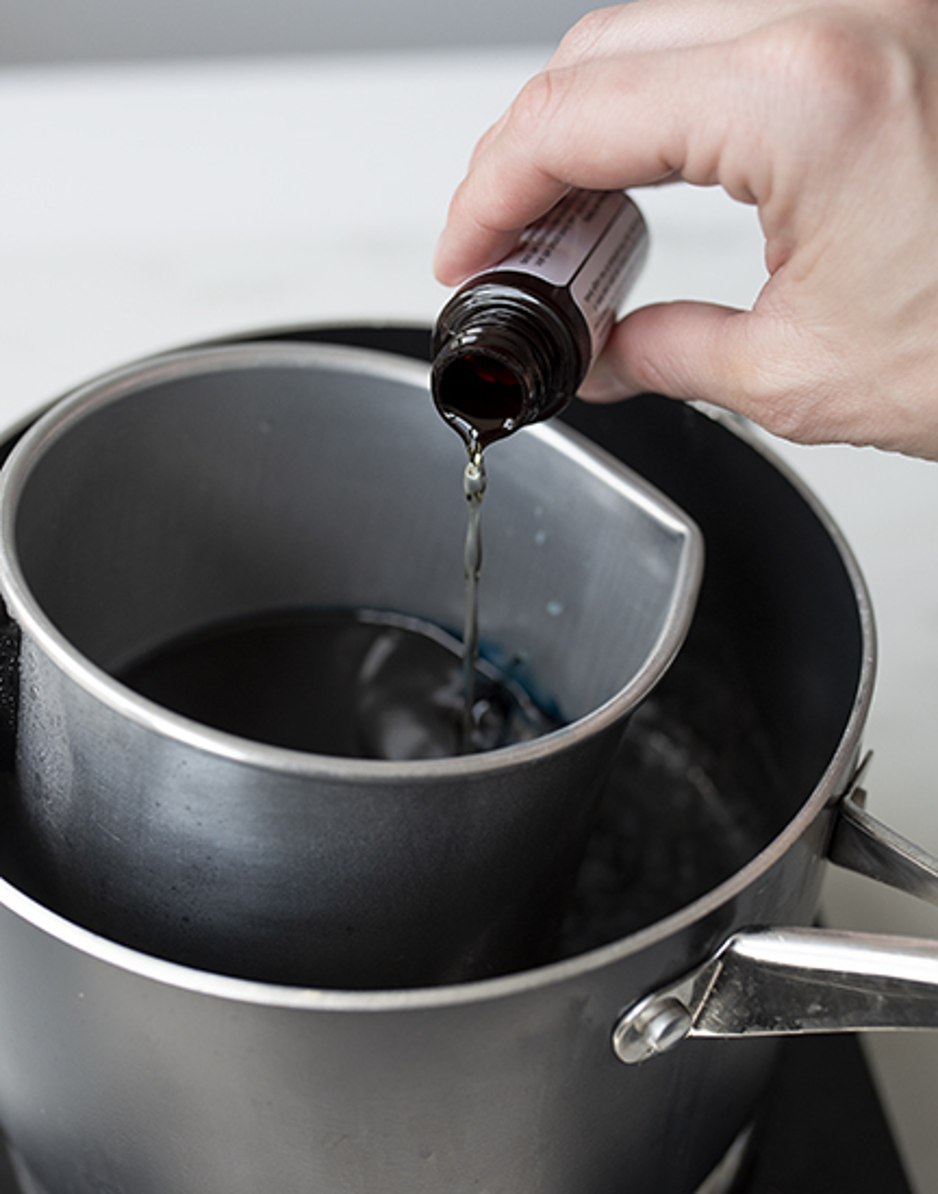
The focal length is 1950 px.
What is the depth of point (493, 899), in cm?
33.5
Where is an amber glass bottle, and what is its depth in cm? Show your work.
Position in the image: (537, 318)
Edge pixels: (452, 424), (628, 198)
Size in pixels = √((628 − 452)² + (424 − 198)²) = 286 px
Actual size ≈ 5.2 cm
Distance from the camera = focal length × actual size / size in pixels = 1950 × 5.2 / 286 = 35.5 cm
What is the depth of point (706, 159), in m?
0.322
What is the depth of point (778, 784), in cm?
43.1
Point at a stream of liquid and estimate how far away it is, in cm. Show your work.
Position in the image: (472, 585)
Edge pixels: (467, 752), (476, 437)
Size in pixels = √((476 − 467)² + (752 − 437)²) = 315 px
Actual size ≈ 5.9 cm
Distance from the camera = focal length × actual size / size in pixels = 1950 × 5.9 / 315 = 36.5 cm
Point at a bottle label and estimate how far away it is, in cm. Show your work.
Position in the image: (587, 252)
Edge pixels: (576, 192), (600, 348)
Size in pixels = √((600 − 576)² + (348 − 192)²) = 158 px
Actual size ≈ 2.9 cm
Distance from the camera = focal length × actual size / size in pixels = 1950 × 2.9 / 158 = 35.8 cm
